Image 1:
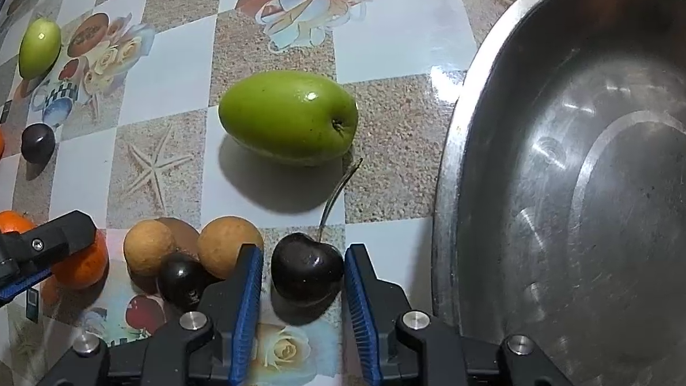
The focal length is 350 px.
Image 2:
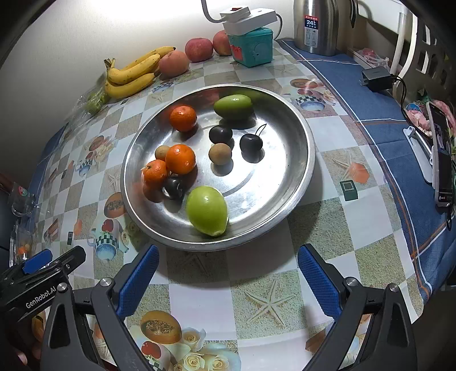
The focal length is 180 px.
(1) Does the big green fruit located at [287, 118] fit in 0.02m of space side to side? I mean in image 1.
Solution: no
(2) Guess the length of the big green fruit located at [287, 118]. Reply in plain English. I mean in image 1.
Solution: I make the big green fruit located at [287, 118] about 0.056m.
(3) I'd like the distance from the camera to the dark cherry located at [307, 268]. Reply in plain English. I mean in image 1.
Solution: Close to 0.122m.
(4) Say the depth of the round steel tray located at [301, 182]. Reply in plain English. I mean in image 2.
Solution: Depth: 0.150m.
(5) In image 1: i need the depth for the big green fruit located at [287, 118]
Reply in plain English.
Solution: The big green fruit located at [287, 118] sits about 0.123m away.
